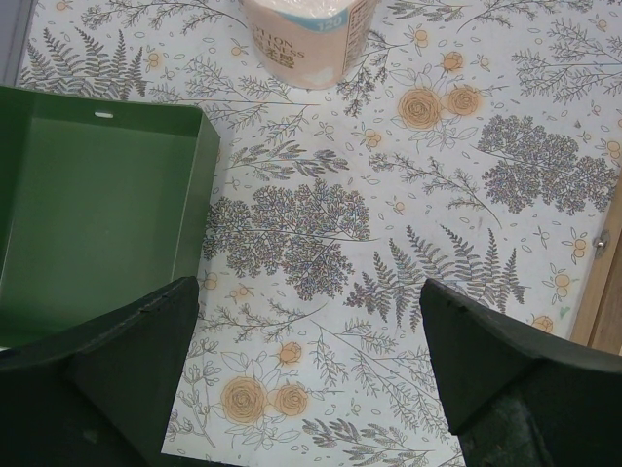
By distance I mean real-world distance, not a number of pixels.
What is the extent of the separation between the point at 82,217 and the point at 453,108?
1.151 ft

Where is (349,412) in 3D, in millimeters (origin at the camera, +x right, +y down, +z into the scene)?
(33, 153, 321)

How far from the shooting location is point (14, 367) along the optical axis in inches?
2.38

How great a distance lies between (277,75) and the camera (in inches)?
13.45

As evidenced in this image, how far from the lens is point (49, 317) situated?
0.331 meters

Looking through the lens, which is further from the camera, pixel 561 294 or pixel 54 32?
pixel 54 32

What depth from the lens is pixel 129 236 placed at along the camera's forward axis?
0.338 m

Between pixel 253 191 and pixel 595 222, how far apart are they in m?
0.305

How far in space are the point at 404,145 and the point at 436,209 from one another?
0.210 ft

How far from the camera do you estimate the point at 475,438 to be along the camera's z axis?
0.097 metres

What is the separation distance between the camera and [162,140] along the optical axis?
1.135ft

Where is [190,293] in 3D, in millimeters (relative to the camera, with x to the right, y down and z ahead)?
(-45, 22, 141)

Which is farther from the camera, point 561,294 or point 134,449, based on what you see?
point 561,294

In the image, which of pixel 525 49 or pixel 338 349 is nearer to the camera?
pixel 338 349

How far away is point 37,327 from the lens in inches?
12.99

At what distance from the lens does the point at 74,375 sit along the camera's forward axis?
0.242ft

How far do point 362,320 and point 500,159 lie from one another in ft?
0.626
